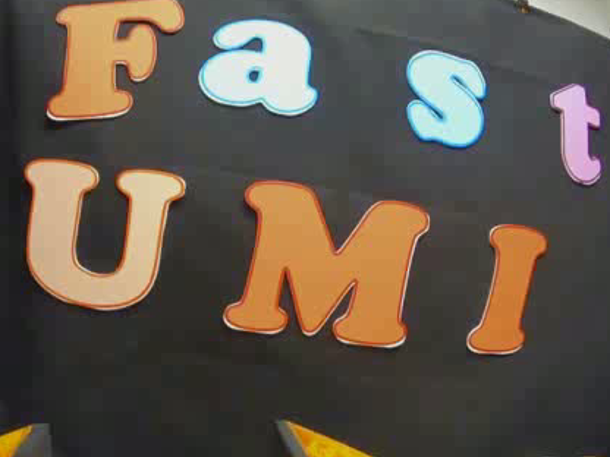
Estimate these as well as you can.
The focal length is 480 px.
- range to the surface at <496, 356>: 94.2 cm.
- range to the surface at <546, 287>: 97.0 cm.
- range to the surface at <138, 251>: 81.9 cm.
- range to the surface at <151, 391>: 80.9 cm.
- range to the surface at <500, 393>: 94.0 cm.
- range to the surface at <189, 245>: 83.1 cm.
